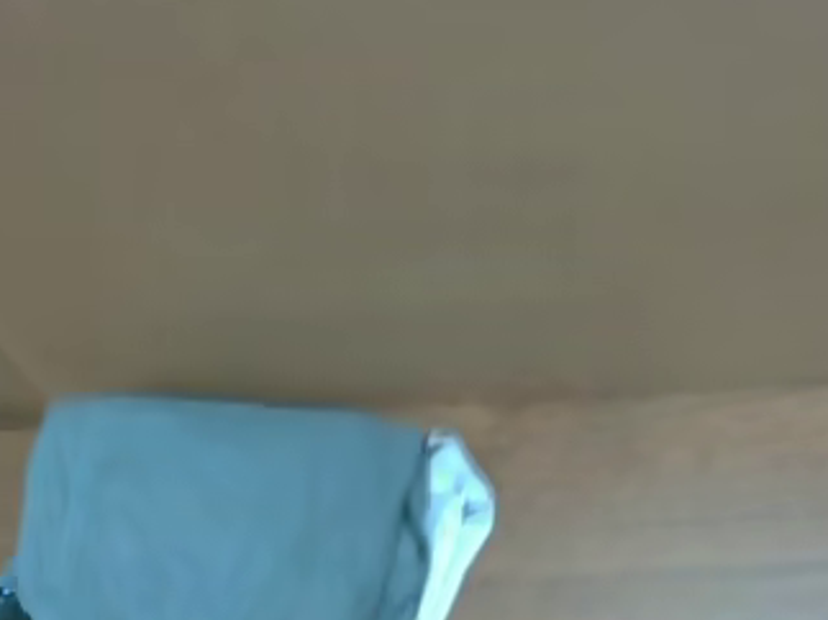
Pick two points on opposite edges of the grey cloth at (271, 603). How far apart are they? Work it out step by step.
Physical size ≈ 25.6 cm
Edges: (14, 584), (413, 614)
Apparent size = √((413 − 14)² + (614 − 584)²) = 400 px
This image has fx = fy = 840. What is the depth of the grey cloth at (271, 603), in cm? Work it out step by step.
Depth = focal length × physical size ÷ apparent size = 840 × 25.6 ÷ 400 = 53.8 cm
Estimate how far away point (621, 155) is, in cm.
52.0
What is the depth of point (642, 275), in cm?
60.1
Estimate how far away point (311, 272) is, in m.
0.602
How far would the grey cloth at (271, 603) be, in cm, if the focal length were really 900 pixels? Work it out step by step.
Depth = focal length × physical size ÷ apparent size = 900 × 25.6 ÷ 400 = 57.6 cm
